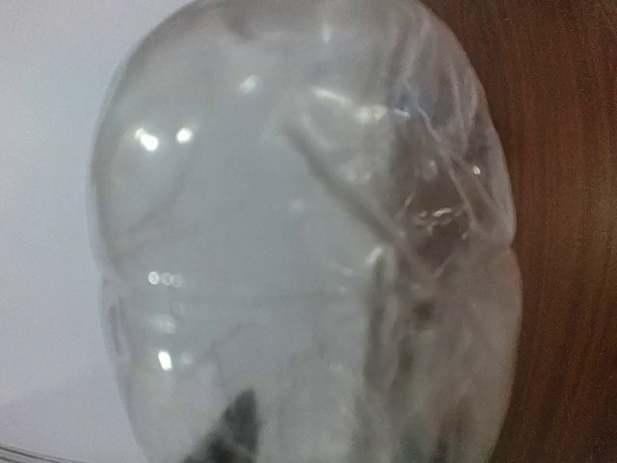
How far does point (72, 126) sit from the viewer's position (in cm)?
42.2

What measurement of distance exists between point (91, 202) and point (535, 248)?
62.1cm

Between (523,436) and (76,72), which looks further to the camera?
(76,72)

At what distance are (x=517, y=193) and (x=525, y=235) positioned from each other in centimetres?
5.0

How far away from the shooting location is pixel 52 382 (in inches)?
15.89

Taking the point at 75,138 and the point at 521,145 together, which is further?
the point at 75,138

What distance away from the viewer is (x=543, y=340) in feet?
0.850

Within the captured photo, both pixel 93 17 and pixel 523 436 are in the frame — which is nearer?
pixel 523 436

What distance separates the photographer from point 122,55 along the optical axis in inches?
17.57

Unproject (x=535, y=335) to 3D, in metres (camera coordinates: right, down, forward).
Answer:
(0.222, 0.095, 0.269)

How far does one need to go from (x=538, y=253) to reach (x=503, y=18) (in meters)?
0.316

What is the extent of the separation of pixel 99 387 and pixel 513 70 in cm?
78.4

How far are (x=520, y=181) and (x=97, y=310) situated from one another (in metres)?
0.629

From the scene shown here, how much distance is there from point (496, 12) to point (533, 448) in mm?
540

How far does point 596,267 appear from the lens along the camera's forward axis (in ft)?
0.707

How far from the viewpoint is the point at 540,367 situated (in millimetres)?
255

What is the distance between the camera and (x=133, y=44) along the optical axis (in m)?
0.452

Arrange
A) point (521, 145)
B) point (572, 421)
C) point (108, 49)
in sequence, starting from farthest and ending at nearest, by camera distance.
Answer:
1. point (108, 49)
2. point (521, 145)
3. point (572, 421)

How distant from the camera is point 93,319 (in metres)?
0.439

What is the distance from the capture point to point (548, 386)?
24.1cm

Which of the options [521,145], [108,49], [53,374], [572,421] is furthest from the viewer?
[108,49]

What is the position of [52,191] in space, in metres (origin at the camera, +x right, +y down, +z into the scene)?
(-0.441, -0.083, 0.413)

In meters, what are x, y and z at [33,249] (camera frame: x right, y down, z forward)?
(-0.476, 0.013, 0.401)
